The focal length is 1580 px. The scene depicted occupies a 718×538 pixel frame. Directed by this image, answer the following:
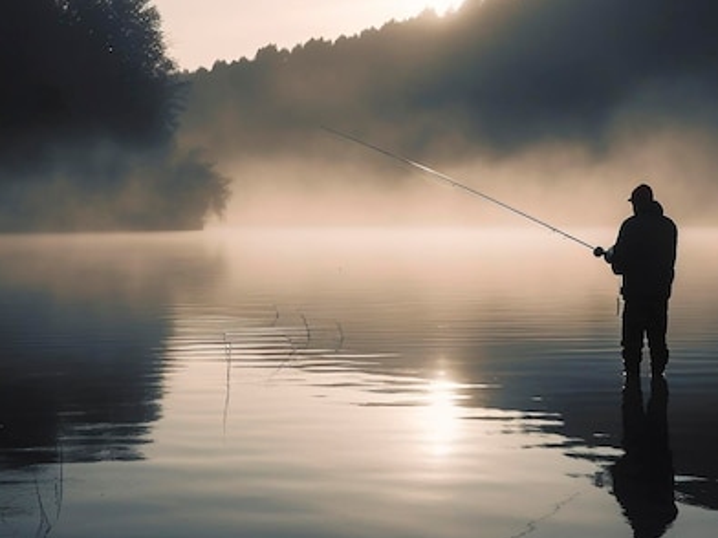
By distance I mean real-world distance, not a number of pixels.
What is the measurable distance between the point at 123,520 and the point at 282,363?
11796mm

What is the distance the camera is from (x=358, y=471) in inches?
529

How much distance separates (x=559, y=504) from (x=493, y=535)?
46.3 inches

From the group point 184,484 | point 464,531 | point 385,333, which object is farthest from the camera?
point 385,333

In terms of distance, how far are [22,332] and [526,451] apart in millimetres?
17482

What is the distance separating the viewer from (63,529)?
11179 millimetres

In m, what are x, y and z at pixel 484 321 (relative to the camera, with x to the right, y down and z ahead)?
(2.58, 1.08, 32.50)

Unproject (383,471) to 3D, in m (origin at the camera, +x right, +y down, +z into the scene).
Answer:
(0.21, 1.72, 13.45)

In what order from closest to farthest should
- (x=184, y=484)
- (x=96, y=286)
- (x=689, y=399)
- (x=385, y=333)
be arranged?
(x=184, y=484)
(x=689, y=399)
(x=385, y=333)
(x=96, y=286)

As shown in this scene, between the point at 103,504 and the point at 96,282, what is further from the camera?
the point at 96,282

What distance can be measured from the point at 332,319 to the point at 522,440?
1779cm

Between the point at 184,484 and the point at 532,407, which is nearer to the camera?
the point at 184,484

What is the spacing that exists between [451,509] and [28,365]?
13.2m

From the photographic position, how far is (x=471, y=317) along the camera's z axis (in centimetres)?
3357

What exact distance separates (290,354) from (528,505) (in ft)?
43.0

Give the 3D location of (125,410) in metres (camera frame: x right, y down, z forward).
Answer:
(-2.62, 1.59, 17.84)

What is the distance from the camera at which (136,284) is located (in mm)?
48971

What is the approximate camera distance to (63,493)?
12.6 meters

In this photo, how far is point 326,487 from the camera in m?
12.7

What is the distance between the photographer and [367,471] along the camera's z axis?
13454 millimetres

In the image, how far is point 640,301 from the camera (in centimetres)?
2021

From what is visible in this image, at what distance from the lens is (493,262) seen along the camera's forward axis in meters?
71.9

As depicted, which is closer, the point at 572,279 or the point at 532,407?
the point at 532,407
